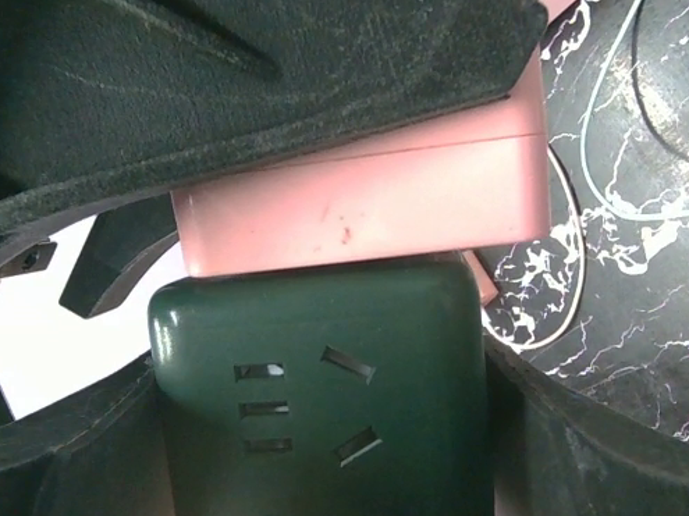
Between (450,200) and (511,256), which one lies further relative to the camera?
(511,256)

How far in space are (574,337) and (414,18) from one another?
39.9 cm

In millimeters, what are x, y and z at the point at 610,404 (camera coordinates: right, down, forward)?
(188, 103, 421)

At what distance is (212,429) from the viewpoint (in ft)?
0.336

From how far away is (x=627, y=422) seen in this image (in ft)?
0.291

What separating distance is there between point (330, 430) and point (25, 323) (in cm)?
73.1

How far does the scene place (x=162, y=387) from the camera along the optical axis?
0.103 m

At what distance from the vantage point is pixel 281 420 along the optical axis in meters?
0.101

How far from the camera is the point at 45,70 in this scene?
0.084 metres

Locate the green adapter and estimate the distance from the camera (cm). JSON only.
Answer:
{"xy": [326, 488], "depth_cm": 10.1}

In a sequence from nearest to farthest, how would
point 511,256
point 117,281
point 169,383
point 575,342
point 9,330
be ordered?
point 169,383 < point 117,281 < point 575,342 < point 511,256 < point 9,330

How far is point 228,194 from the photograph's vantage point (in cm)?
9.5

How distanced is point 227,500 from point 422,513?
1.33 inches

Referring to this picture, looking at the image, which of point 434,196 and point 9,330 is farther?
point 9,330

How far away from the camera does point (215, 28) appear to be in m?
0.081

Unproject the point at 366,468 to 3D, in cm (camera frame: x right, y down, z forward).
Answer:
(0.4, 3.5, 10.1)

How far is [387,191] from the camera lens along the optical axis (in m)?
0.091
